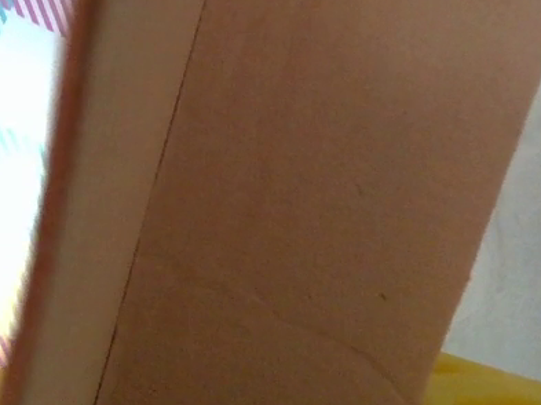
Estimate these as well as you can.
In three-dimensional space, how far apart are point column 138, row 321 and point column 492, row 237, in centimeters?
about 18.8 centimeters
I want to know how far point column 329, row 302 is from the camera. Answer in centimeters.
about 6.2 centimeters
Tell me the distance from the viewpoint to point column 138, row 321. Answer in centimeters.
about 5.8 centimeters
Which is nearer to us in this shot, point column 492, row 237 or point column 395, row 106?
point column 395, row 106
Could you estimate how far point column 518, row 329 is from the camera, in centimeters?
about 19.0 centimeters
Looking at this photo, what's the depth of point column 533, row 240, in centimeters?
about 19.9 centimeters
